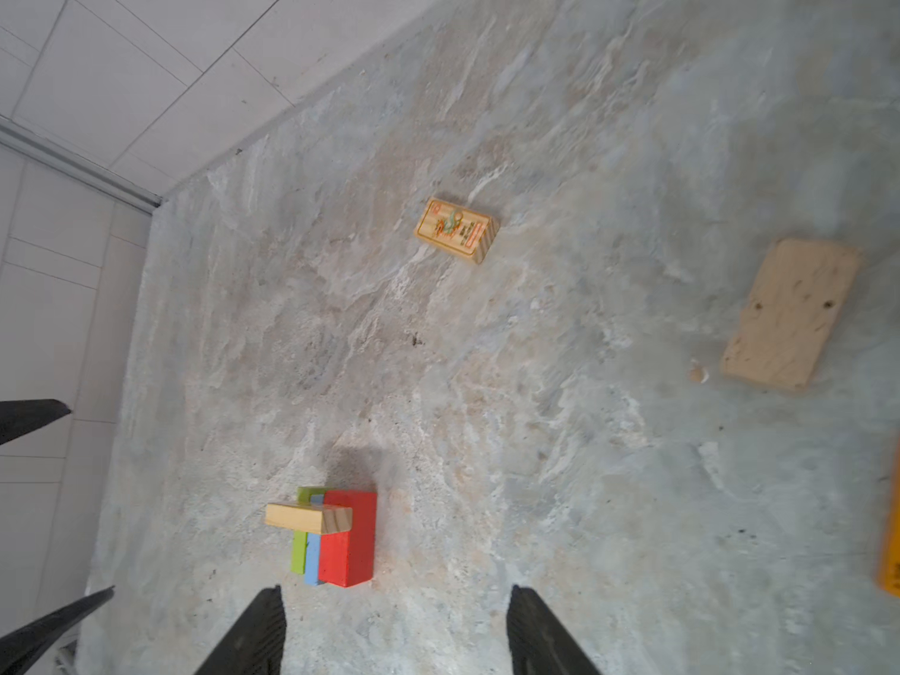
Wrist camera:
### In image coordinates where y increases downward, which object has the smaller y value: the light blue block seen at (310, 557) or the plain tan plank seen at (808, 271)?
the plain tan plank

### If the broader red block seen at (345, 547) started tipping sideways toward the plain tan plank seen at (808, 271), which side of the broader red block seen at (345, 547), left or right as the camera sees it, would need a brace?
right

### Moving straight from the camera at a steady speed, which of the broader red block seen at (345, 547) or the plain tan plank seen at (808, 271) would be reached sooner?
the plain tan plank

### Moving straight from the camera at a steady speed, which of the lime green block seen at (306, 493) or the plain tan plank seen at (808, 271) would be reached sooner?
the plain tan plank

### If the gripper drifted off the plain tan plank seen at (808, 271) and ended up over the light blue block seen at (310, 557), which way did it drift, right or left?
left

